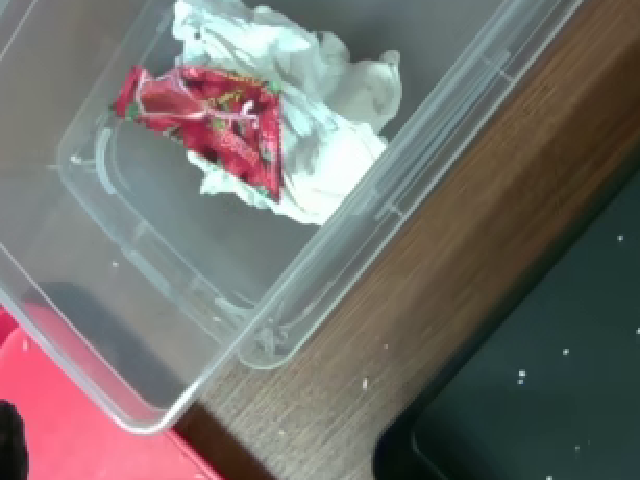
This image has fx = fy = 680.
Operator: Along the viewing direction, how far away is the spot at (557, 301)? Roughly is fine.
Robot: 0.32 m
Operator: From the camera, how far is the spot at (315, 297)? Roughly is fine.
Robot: 0.36 m
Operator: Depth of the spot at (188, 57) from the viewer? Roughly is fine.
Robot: 0.34 m
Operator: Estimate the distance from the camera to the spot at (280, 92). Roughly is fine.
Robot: 0.30 m
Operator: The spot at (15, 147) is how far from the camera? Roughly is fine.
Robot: 0.37 m
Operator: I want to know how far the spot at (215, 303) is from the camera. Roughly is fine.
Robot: 0.38 m
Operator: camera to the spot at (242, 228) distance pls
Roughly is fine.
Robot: 0.37 m
